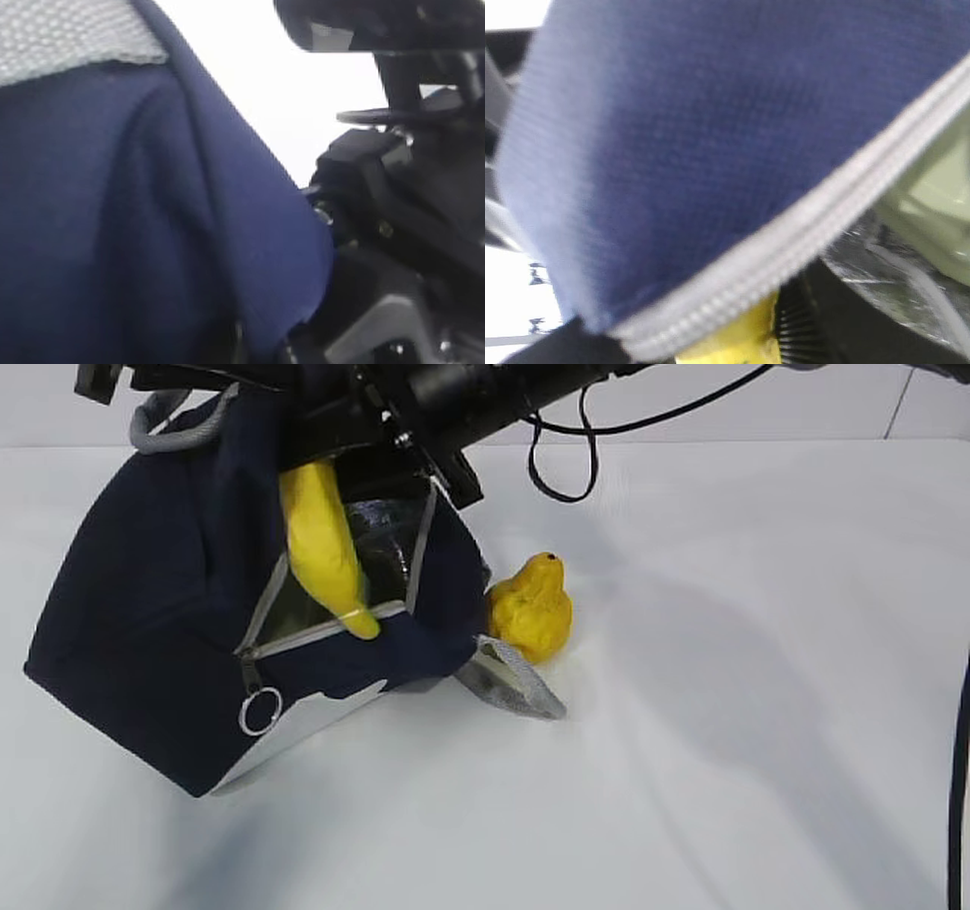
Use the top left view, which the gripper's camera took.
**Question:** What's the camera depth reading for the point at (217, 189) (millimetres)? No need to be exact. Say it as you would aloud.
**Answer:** Ninety-nine millimetres

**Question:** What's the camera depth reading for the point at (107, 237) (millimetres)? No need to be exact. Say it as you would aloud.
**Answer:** One hundred six millimetres

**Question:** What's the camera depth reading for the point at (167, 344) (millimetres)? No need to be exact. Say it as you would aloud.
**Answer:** One hundred six millimetres

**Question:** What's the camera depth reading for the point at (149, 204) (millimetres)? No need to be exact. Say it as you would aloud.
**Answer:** One hundred four millimetres

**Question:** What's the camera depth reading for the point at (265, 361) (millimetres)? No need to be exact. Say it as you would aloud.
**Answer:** One hundred millimetres

